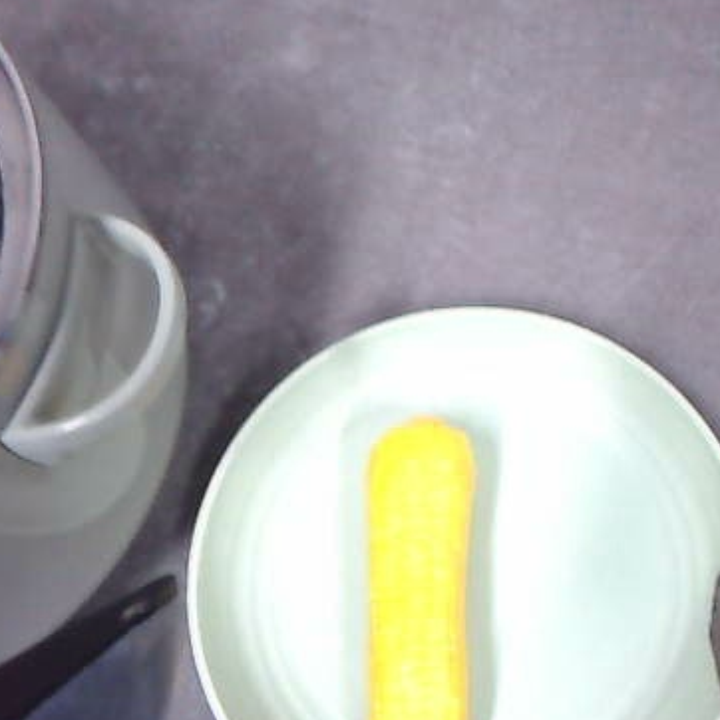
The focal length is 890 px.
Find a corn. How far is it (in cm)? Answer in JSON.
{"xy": [422, 458], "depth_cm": 31.8}
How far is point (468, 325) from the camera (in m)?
0.354
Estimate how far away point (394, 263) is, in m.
0.393
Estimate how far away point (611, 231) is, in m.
0.392
